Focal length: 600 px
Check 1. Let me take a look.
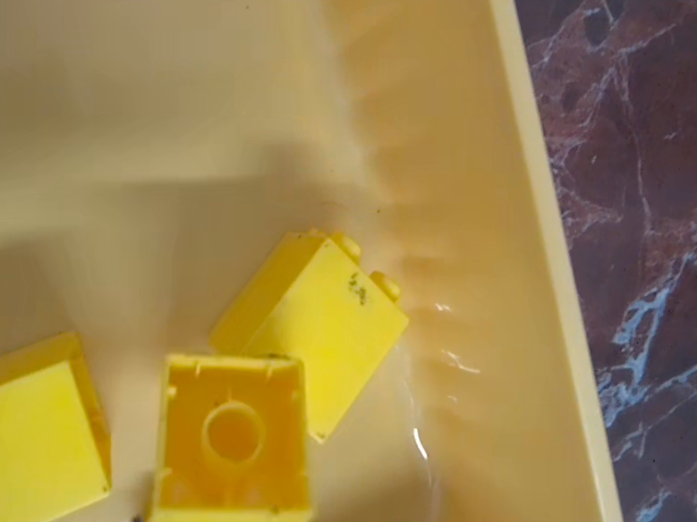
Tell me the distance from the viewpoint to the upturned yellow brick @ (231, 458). 0.136 m
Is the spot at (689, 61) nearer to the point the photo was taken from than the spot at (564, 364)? no
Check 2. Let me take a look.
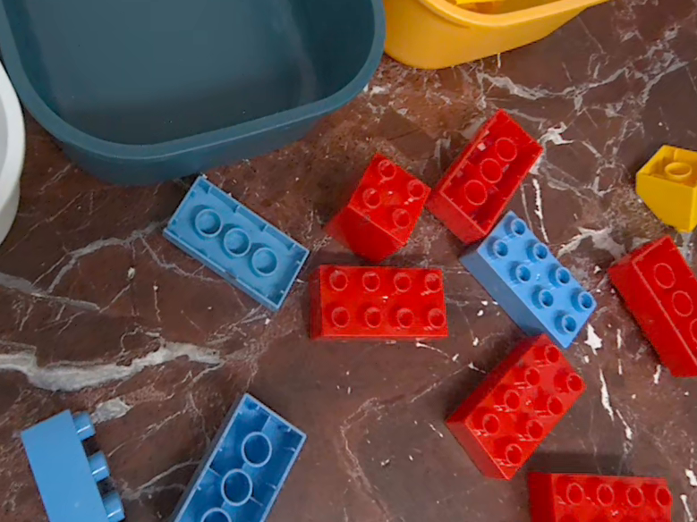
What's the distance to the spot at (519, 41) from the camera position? 0.356 m
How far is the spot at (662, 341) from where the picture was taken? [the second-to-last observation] 0.247 m
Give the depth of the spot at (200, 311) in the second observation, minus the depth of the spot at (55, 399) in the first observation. 0.153 m
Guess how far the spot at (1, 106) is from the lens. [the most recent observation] 0.204 m
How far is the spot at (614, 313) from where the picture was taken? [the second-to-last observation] 0.237 m
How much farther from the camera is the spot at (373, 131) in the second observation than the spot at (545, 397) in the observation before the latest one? 0.180 m
